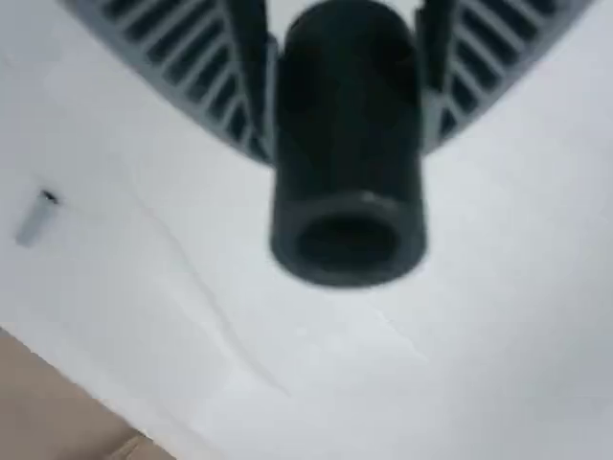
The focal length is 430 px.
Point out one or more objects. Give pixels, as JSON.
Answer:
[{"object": "black sleeve", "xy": [347, 183]}]

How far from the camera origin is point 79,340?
0.289 metres
